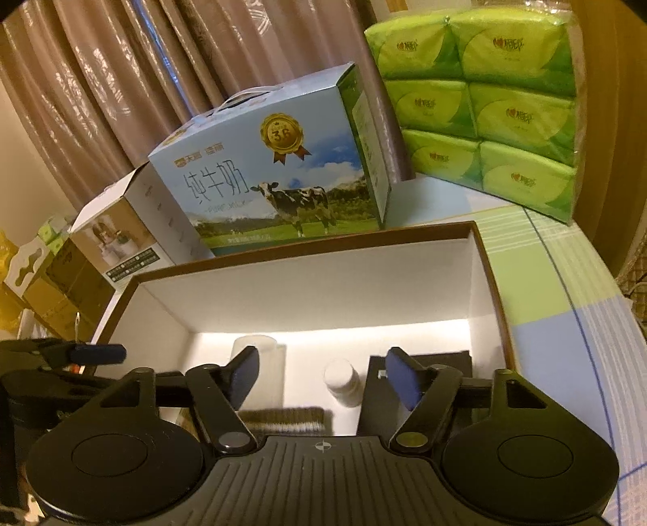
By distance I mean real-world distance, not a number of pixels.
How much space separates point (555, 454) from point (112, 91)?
153.3 centimetres

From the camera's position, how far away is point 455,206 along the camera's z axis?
0.370 metres

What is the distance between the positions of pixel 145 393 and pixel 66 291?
1.121 m

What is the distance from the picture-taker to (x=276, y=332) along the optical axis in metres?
0.325

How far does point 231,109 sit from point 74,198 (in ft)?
5.363

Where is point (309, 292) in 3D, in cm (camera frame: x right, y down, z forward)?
(-1.2, 1.2, 26.3)

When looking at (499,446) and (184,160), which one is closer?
(499,446)

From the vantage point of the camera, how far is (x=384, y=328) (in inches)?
11.21

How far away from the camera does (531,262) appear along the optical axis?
10.74 inches

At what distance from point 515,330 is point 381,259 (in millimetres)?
149

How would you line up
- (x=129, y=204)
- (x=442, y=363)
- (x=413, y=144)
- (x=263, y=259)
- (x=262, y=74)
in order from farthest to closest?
(x=262, y=74)
(x=413, y=144)
(x=129, y=204)
(x=263, y=259)
(x=442, y=363)

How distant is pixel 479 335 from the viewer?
7.92 inches

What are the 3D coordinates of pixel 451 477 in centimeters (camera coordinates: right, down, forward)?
(2.4, 3.7, 4.4)

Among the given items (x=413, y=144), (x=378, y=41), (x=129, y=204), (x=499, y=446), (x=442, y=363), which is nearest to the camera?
(x=499, y=446)

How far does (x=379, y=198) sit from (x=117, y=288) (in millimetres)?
435

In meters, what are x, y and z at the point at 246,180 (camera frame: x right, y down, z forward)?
(-0.091, -0.117, 0.338)

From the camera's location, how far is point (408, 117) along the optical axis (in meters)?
0.370

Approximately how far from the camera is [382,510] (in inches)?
1.50

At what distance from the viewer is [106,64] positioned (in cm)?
78.2

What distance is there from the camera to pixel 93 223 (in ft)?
1.095

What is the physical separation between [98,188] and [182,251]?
53.42 inches

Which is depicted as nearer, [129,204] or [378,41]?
[378,41]
